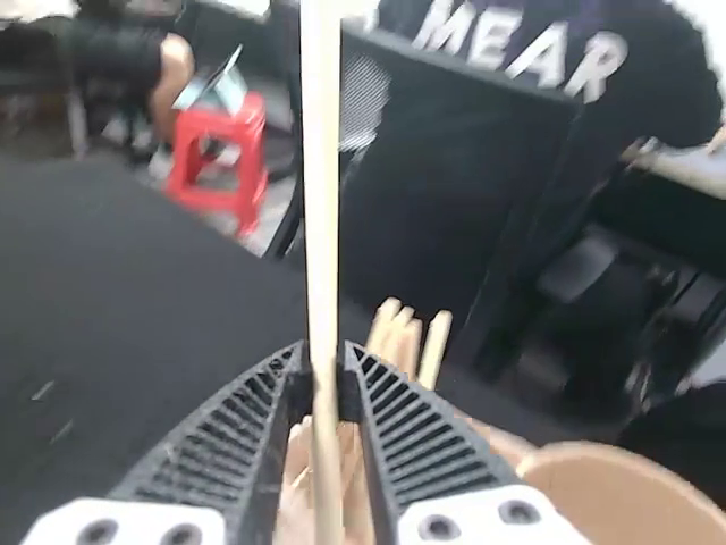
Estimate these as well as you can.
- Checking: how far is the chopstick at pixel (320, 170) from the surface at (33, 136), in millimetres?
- 2137 millimetres.
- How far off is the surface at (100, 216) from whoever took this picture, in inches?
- 19.1 inches.
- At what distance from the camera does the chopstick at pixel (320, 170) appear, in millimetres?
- 125 millimetres.
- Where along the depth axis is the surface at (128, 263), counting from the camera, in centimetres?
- 44.2 centimetres.
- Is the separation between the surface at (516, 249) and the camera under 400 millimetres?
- No.
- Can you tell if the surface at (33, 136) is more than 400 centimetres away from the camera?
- No.
